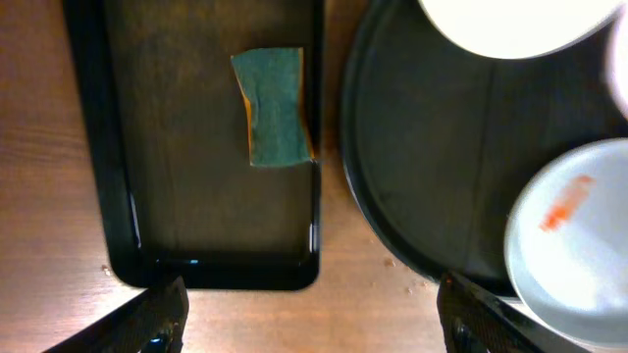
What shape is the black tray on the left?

It is a rectangle with rounded corners.

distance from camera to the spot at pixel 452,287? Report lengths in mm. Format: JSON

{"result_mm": 86}

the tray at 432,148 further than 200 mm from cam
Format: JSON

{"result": true}

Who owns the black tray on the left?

Can't tell from the photo

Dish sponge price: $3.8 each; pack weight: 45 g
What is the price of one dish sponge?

One dish sponge costs $3.8.

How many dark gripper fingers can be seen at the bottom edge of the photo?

Two gripper fingers

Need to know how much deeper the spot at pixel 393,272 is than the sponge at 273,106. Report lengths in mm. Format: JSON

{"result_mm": 65}

